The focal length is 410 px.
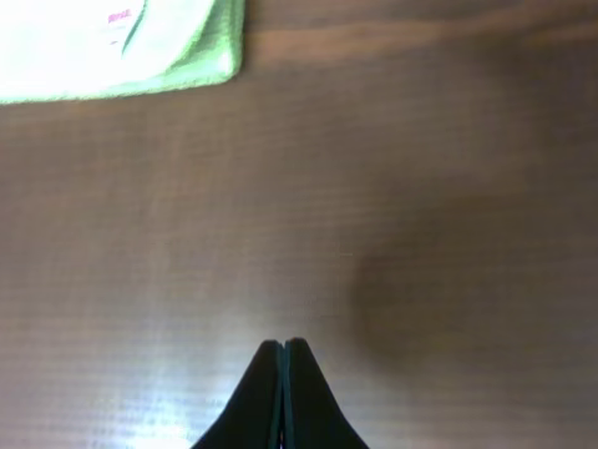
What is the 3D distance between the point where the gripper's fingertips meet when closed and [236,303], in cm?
5.0

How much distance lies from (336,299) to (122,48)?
12.3 cm

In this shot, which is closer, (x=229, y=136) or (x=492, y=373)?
(x=492, y=373)

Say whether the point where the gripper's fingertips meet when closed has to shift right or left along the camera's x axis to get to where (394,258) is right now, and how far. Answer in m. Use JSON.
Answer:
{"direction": "right", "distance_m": 0.036}

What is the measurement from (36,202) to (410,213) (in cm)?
14.4

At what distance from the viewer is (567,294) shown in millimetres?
130

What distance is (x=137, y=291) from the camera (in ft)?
0.471

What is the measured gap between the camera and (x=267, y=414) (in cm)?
6.3

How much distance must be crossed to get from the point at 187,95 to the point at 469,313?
12.9 cm

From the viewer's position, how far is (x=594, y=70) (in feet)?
0.457

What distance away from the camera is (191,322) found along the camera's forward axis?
0.459 ft

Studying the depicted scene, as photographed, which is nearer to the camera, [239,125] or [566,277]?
[566,277]

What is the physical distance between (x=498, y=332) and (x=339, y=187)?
70 millimetres

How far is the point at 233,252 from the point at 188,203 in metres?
0.026

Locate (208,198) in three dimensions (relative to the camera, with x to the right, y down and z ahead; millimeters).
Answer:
(-34, -10, 150)

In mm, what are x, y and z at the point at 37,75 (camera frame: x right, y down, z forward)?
(-104, -59, 155)

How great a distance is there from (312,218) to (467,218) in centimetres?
5.2

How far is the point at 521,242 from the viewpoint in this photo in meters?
0.134

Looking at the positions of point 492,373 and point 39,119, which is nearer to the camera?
point 492,373

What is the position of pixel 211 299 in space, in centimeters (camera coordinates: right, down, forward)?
(-3.1, 2.7, 14.1)

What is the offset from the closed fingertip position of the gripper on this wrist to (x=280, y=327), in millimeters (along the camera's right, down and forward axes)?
(-2, 1, 45)

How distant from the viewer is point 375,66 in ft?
0.489

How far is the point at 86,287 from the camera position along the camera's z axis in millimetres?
146

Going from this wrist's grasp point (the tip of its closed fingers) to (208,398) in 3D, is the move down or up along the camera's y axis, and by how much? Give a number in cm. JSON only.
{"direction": "down", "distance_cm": 2.4}

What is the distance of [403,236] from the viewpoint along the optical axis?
0.139 metres
